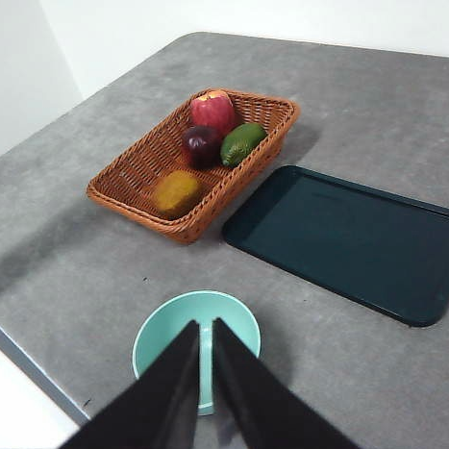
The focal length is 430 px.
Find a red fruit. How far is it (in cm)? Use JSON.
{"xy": [212, 110], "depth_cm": 64.9}
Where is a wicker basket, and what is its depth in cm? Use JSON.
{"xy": [122, 187], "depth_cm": 63.4}
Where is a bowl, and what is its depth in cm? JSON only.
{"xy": [201, 307], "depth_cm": 43.3}
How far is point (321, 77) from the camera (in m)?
0.783
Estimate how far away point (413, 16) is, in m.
0.735
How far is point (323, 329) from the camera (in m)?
0.440
